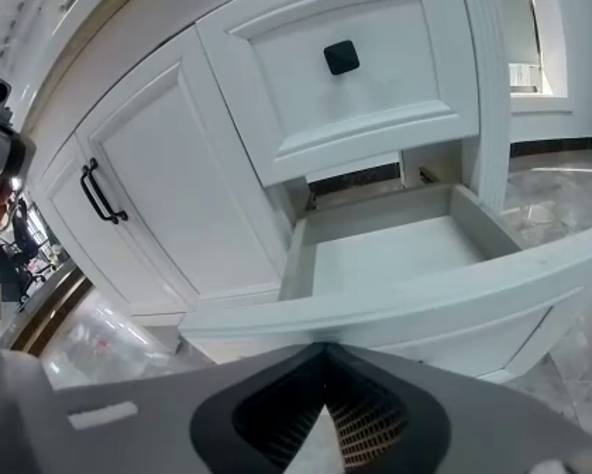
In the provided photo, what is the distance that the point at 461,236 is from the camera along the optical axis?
0.856 feet

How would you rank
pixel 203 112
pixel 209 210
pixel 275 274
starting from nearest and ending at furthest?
pixel 203 112 < pixel 209 210 < pixel 275 274

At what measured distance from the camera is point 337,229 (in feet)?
1.19

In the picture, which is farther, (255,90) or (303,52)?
(255,90)

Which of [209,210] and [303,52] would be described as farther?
[209,210]

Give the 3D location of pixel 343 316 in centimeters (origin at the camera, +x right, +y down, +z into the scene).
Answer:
(2.6, 4.5, 11.3)

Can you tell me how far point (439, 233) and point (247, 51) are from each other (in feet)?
1.19

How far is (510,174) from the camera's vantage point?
0.78 meters

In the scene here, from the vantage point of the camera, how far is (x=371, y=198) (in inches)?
12.84

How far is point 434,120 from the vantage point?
202mm

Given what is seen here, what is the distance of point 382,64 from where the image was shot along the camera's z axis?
18.8 centimetres

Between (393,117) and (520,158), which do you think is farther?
(520,158)

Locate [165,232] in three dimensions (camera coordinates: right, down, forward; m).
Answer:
(-0.242, -0.010, 0.375)

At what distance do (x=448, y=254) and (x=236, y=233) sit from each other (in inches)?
13.05

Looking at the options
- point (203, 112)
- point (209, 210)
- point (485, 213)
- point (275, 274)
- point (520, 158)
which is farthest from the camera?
point (520, 158)

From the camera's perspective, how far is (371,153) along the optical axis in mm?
243

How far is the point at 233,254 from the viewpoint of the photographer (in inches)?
15.06

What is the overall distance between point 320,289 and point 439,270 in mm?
169

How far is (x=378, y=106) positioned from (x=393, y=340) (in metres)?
0.25

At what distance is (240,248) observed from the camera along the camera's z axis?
1.220 feet

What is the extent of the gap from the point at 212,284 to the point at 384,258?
347 millimetres

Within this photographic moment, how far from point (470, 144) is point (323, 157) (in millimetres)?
211

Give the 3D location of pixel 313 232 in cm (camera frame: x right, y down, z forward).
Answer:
(3.0, -0.9, 36.1)
